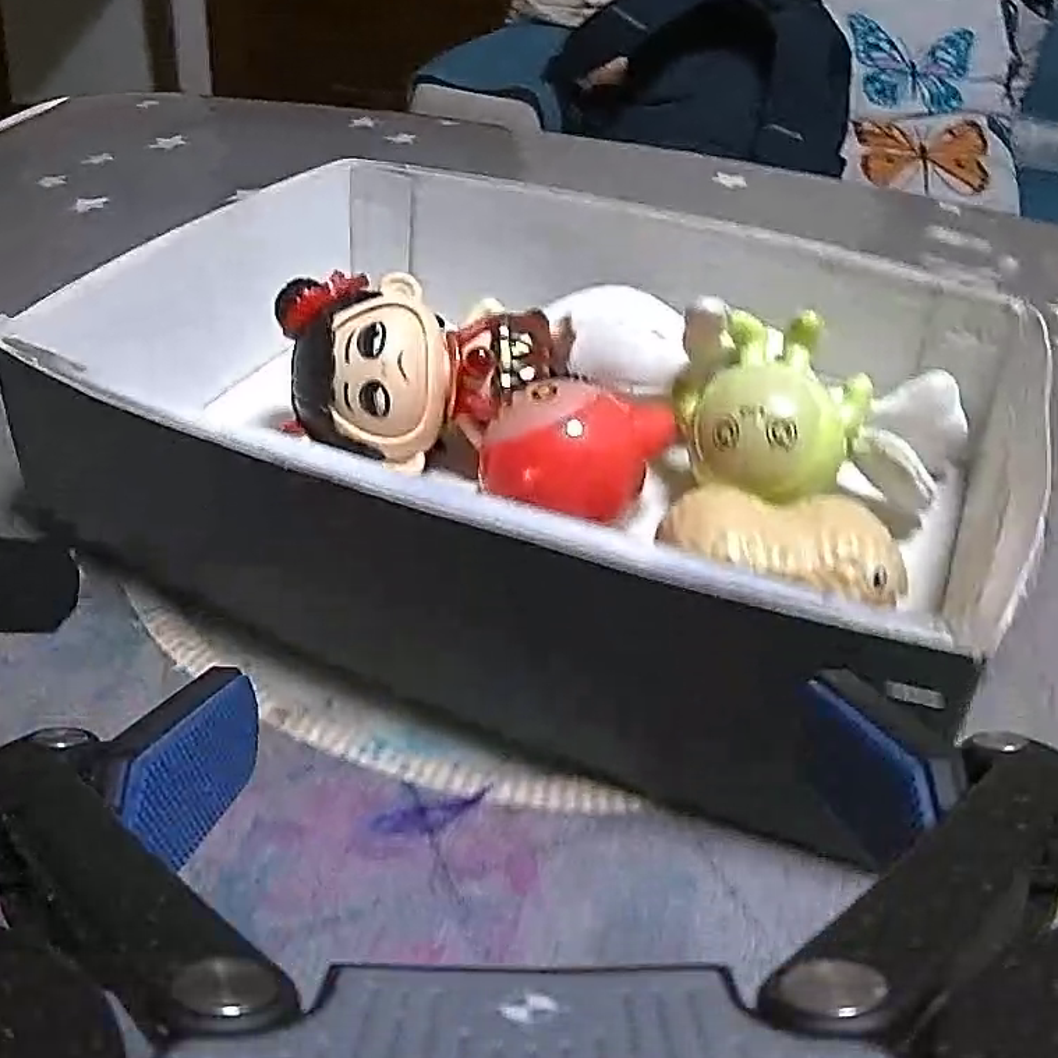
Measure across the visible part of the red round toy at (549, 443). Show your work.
Actual size ≈ 4.6 cm
Opposite edges: (491, 429), (648, 468)
Apparent size = √((648 − 491)² + (468 − 429)²) = 162 px
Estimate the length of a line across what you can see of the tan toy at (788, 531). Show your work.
Actual size ≈ 6.4 cm
Opposite edges: (677, 498), (904, 566)
Apparent size = √((904 − 677)² + (566 − 498)²) = 237 px
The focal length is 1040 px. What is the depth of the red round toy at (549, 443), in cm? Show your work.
Distance from the camera = focal length × actual size ÷ apparent size = 1040 × 4.6 ÷ 162 = 29.5 cm
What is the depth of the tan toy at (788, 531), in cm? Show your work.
Distance from the camera = focal length × actual size ÷ apparent size = 1040 × 6.4 ÷ 237 = 28.1 cm
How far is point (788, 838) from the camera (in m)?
0.228
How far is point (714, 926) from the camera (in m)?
0.212
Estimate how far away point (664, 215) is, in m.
0.381
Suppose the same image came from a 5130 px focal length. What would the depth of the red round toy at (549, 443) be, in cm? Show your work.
Distance from the camera = focal length × actual size ÷ apparent size = 5130 × 4.6 ÷ 162 = 145.7 cm
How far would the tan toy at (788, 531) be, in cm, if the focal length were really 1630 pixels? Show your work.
Distance from the camera = focal length × actual size ÷ apparent size = 1630 × 6.4 ÷ 237 = 44.0 cm
